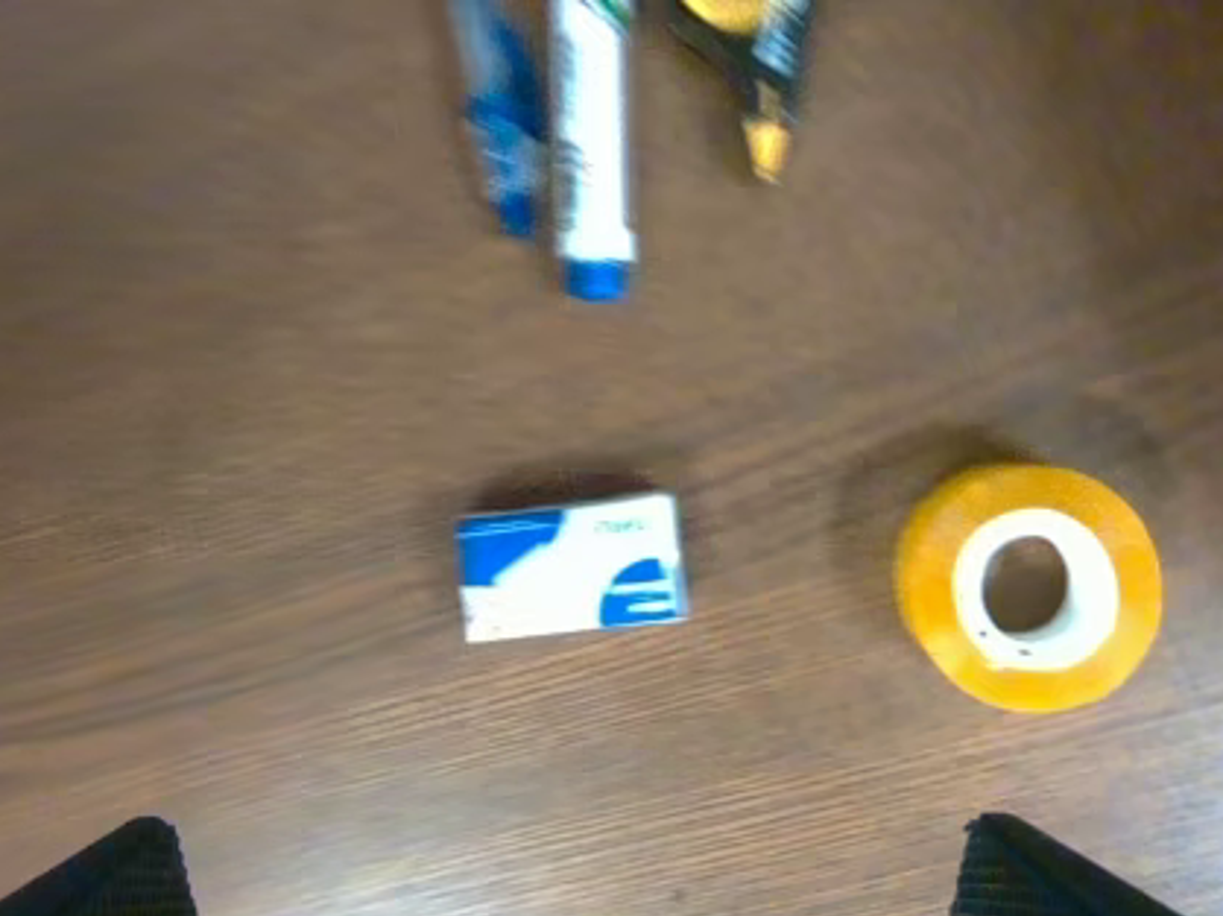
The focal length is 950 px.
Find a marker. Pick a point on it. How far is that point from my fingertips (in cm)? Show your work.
Where the fingertips would meet: pixel (575, 865), depth ≈ 9.5 cm
Marker: pixel (592, 118), depth ≈ 22.1 cm
Ahead = object depth - fingertip depth = 22.1 - 9.5 = 12.6 cm
Right of the fingertips ≈ 0.3 cm
Down from the fingertips ≈ -13.0 cm
Total distance = sqrt(ahead^2 + right^2 + down^2) = sqrt(12.6^2 + 0.3^2 + (-13.0)^2) = 18.1 cm
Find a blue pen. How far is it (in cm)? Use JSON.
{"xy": [501, 74], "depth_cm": 22.8}
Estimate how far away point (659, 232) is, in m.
0.24
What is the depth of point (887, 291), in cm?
23.0
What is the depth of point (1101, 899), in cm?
7.3
